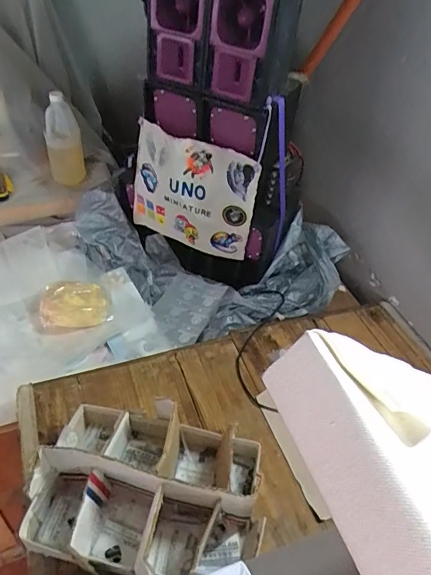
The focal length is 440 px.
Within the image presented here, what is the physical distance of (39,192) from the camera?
44.20 inches

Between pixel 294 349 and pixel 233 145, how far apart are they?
66.4 cm

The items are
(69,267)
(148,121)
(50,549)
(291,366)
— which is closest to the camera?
(291,366)

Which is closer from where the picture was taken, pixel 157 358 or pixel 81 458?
pixel 81 458

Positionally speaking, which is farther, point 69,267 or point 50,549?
point 69,267

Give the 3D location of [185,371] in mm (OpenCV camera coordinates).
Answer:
(-57, 160, 845)

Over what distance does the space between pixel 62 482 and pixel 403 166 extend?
100.9cm

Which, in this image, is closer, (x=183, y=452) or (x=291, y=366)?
(x=291, y=366)

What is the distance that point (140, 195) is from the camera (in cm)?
103.0

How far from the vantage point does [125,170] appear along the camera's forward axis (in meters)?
1.063

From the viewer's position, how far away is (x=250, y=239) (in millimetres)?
967

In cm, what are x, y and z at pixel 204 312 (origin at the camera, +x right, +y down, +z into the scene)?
(-2.6, 5.7, 101.4)

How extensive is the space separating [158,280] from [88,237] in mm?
198

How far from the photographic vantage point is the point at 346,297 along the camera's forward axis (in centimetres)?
107.2

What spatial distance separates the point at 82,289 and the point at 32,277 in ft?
0.539

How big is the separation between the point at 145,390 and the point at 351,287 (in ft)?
1.817

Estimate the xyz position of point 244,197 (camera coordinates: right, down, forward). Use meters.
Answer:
(0.058, -0.180, 0.888)

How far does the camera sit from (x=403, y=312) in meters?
1.032

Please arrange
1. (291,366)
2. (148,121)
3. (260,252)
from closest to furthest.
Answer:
(291,366) < (148,121) < (260,252)

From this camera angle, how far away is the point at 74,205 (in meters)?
1.136

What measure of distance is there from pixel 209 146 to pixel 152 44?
0.668 ft

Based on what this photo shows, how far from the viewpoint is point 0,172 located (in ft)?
3.884

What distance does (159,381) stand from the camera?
0.826 metres
